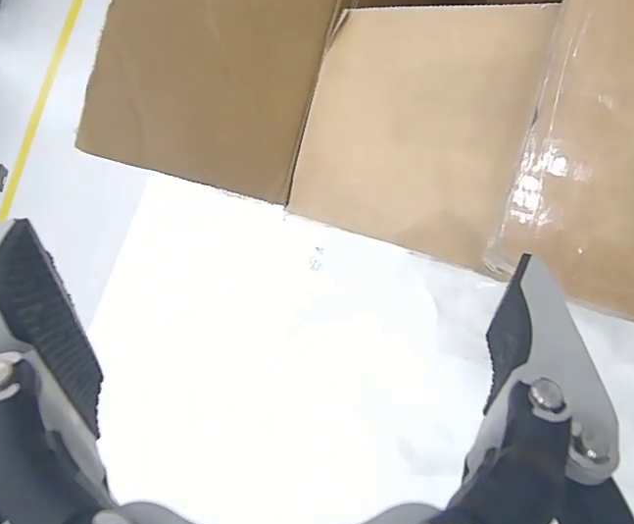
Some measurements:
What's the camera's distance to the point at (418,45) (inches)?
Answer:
approx. 9.2 inches
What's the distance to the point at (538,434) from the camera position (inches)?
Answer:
approx. 3.3 inches
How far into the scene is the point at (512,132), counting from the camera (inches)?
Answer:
approx. 8.1 inches
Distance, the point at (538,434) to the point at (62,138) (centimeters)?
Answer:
approx. 220.3 centimeters
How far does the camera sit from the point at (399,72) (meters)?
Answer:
approx. 0.238 meters
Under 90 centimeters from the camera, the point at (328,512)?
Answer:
yes
